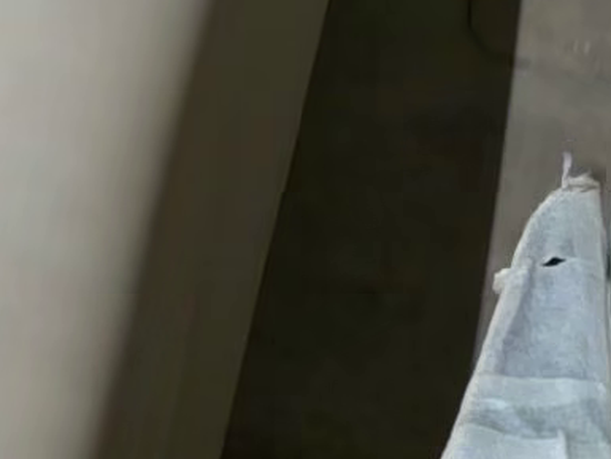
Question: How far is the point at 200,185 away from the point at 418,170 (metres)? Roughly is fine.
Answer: about 0.44 m

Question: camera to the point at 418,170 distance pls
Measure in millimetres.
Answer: about 780 mm

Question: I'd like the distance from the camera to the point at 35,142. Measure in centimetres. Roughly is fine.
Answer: about 32 cm

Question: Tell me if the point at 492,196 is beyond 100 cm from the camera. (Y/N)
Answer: N

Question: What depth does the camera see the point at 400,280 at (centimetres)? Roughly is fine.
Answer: about 75 cm

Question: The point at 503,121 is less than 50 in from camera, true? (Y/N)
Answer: Y

